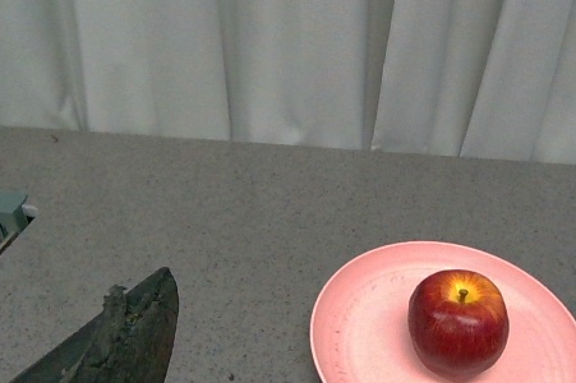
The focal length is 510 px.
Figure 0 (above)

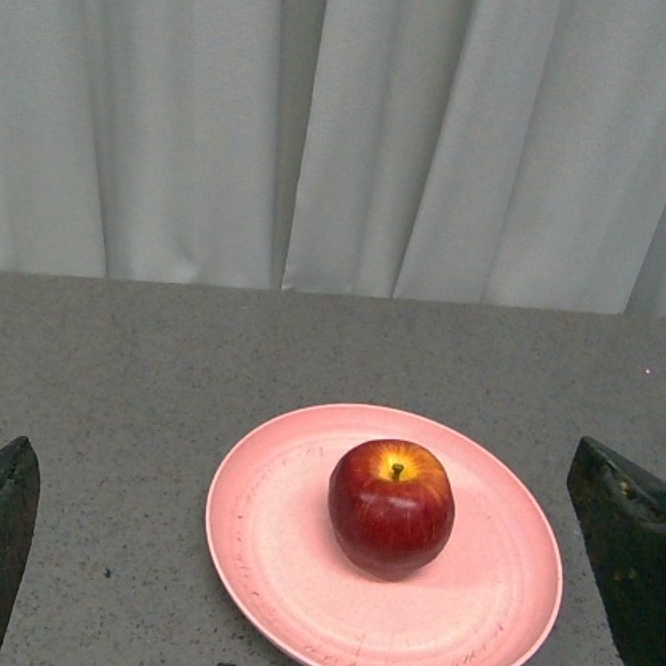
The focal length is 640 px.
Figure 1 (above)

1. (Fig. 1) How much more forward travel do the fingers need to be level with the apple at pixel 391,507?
19.1 centimetres
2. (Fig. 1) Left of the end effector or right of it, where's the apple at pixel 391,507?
right
